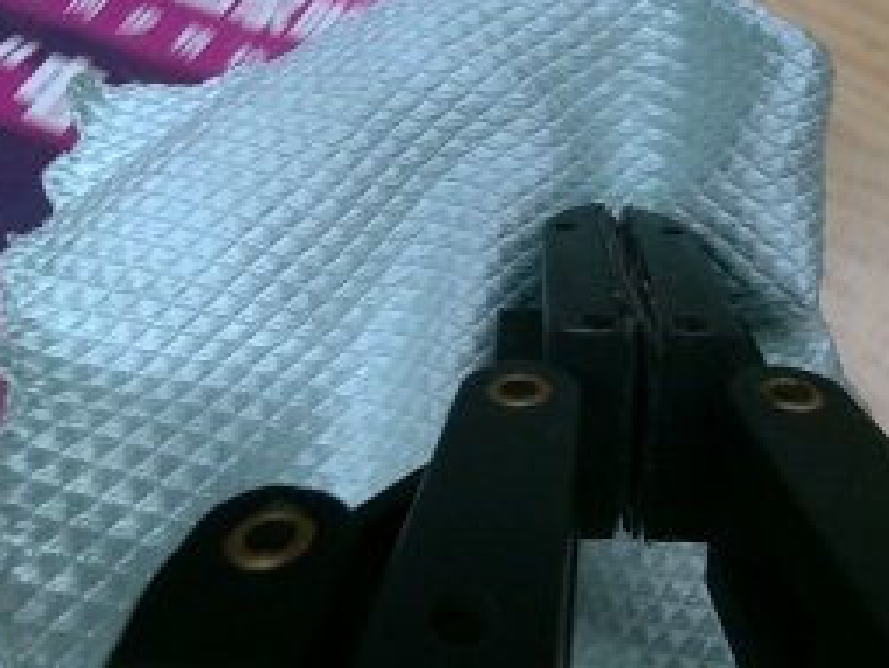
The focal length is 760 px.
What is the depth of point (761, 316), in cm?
9.8
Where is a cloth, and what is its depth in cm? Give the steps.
Pixel: (337, 250)
Endpoints: (10, 404), (832, 85)
Span in pixels = √((832 − 10)² + (404 − 85)²) = 882 px
Physical span ≈ 11.2 cm
Distance = focal length × physical span / span in pixels = 760 × 11.2 / 882 = 9.7 cm
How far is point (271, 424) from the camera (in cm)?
9.0
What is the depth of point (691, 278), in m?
0.09
